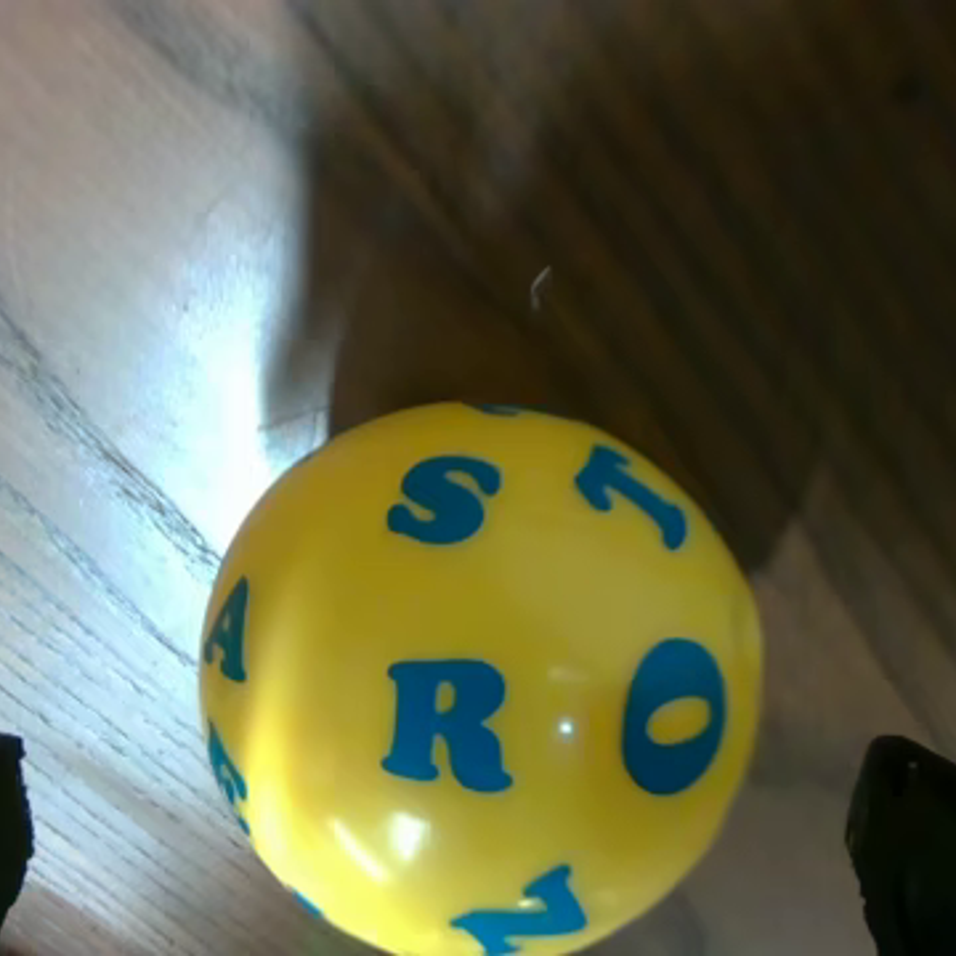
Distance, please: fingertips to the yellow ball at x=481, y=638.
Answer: 1.1 inches.
